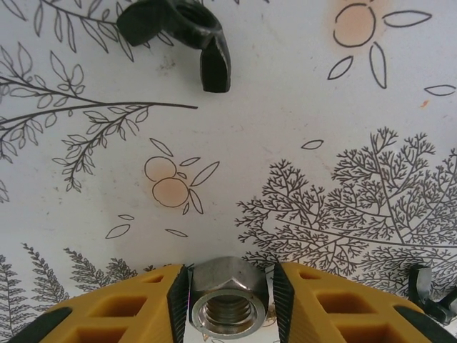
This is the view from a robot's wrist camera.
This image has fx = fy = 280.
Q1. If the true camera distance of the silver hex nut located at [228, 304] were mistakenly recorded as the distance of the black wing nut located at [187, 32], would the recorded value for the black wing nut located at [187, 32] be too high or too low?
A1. Too high

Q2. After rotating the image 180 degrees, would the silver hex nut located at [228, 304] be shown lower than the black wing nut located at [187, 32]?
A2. No

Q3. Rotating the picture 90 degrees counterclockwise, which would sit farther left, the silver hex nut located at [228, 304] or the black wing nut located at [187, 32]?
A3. The black wing nut

